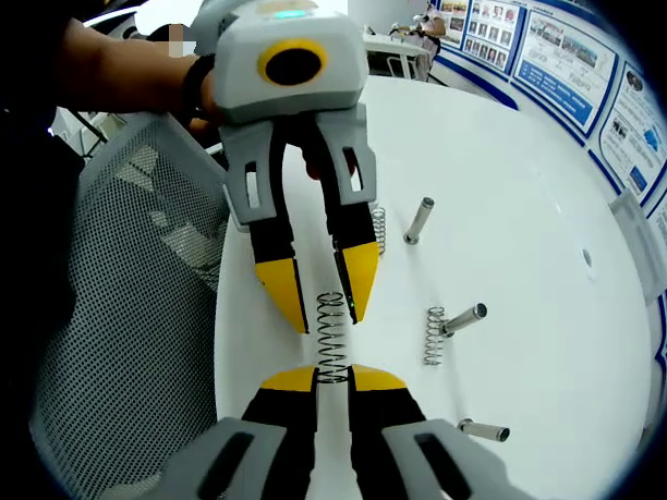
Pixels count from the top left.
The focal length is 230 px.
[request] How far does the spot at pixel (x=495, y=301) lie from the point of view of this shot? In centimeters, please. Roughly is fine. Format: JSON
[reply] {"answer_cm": 19}
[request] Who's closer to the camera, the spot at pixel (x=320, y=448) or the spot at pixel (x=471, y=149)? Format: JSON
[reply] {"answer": "spot at pixel (x=320, y=448)"}
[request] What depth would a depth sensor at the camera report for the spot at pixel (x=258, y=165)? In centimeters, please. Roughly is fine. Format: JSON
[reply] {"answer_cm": 11}
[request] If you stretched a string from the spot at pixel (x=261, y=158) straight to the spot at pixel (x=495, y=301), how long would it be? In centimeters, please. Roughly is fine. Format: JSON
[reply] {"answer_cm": 25}
